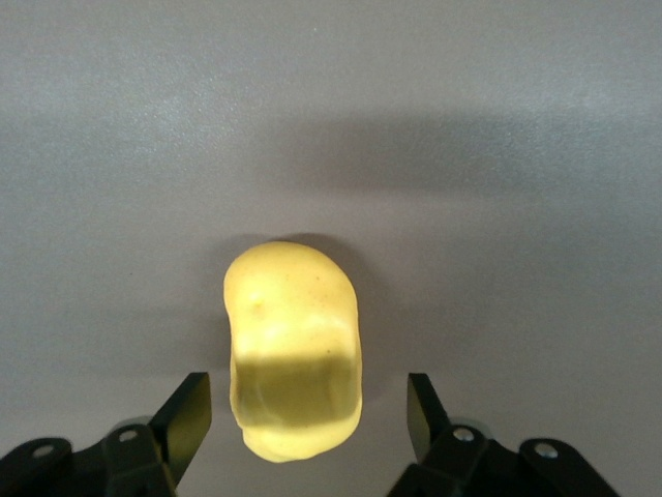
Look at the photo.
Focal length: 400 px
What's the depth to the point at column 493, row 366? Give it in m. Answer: 0.192 metres
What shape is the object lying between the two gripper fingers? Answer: A lumpy, rounded oblong.
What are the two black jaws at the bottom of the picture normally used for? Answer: Gripping and picking up objects.
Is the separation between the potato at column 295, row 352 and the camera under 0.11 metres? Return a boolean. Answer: False
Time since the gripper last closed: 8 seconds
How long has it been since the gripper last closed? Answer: 8 seconds
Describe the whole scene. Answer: A smooth, yellow, lumpy object sits on a plain grey surface, with a dark shadow falling across its lower part. Two black gripper fingers reach in from the bottom left and bottom right corners. Nothing else is on the surface.
